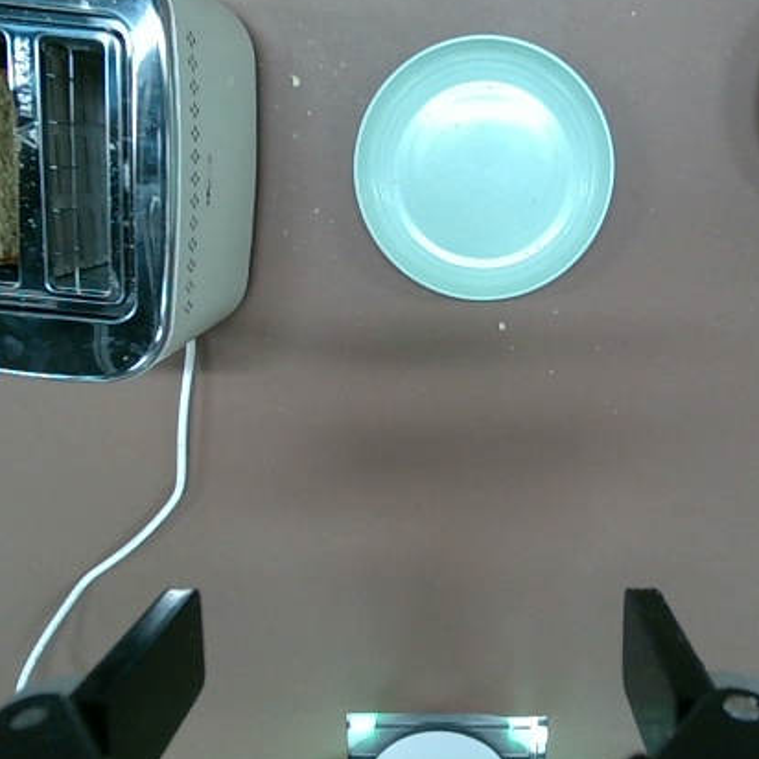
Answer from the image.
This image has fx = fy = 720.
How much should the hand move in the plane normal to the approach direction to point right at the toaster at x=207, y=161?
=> Shift 14.9 cm left and 14.5 cm up.
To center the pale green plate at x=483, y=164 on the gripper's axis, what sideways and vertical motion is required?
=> It's 2.7 cm right and 16.0 cm up.
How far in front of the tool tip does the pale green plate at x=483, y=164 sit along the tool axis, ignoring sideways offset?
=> I'd say 41.5 cm.
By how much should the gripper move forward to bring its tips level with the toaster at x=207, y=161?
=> 29.3 cm forward.
